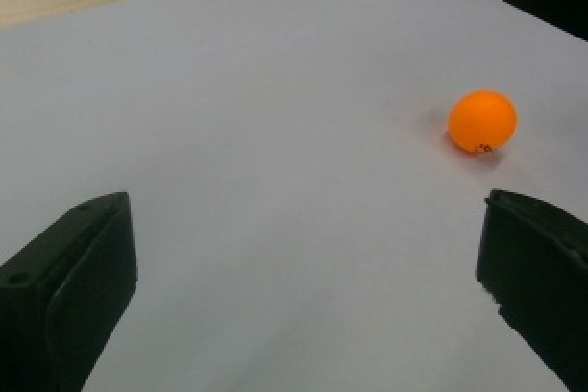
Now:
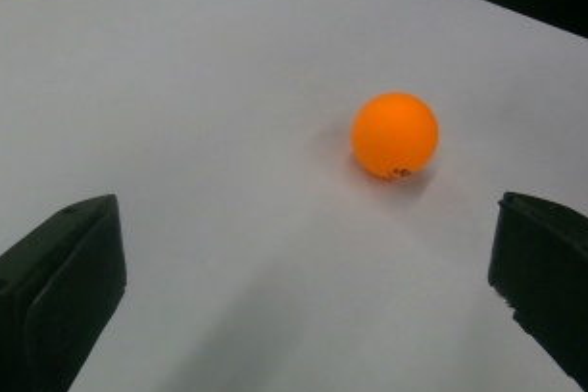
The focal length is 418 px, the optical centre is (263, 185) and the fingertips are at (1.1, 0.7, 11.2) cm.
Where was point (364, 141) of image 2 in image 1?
[458, 123]
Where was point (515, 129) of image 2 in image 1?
[574, 133]
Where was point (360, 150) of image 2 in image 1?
[454, 130]
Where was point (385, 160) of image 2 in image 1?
[473, 138]
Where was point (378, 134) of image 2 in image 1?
[470, 119]
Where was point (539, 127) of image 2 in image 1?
out of view
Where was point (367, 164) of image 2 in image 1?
[458, 140]
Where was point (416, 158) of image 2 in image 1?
[496, 139]
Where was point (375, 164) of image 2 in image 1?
[465, 141]
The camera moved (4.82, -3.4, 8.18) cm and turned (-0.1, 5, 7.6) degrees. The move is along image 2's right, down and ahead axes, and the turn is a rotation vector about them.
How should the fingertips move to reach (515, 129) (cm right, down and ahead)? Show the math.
Same point in image 1: (574, 133)
Lens distortion: small
Corrected for the turn = (574, 133) rotated by (0.1, -5, -7.6) degrees = (512, 99)
Shift in y = 99 - 129 = -30 px
Pixels from centre = 99 - 185 = -86 px
Depth = (focal length * move down - pixels from centre * move ahead) / shift = (418 * (-3.4) - (-86) * 8.18) / (-30) = (-1421.2 - (-703.48)) / (-30) = -717.72 / (-30) = 23.9 cm
Right of the camera ~ 14.6 cm
Down from the camera ~ -3.2 cm
Offset = (right, down, depth) - fingertips = (14.6, -3.2, 23.9) - (1.1, 0.7, 11.2) = (13.5, -3.9, 12.7) cm
Would the fingertips close on that exact spot? no
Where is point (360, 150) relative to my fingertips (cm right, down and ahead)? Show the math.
Same point in image 1: (454, 130)
Lens distortion: small
Corrected for the turn = (454, 130) rotated by (0.1, -5, -7.6) degrees = (403, 110)
Shift in x = 403 - 360 = 43 px
Pixels from centre = 403 - 263 = 140 px
Depth = (focal length * move right - pixels from centre * move ahead) / shift = (418 * 4.82 - 140 * 8.18) / 43 = (2014.76 - 1145.2) / 43 = 869.56 / 43 = 20.2 cm
Right of the camera = (x - centre x) * depth / focal length = (360 - 263) * 20.2 / 418 = 4.7 cm
Down from the camera = (y - centre y) * depth / focal length = (150 - 185) * 20.2 / 418 = -1.7 cm
Offset = (right, down, depth) - fingertips = (4.7, -1.7, 20.2) - (1.1, 0.7, 11.2) = (3.6, -2.4, 9.0) cm
Would the fingertips close on that exact spot? no
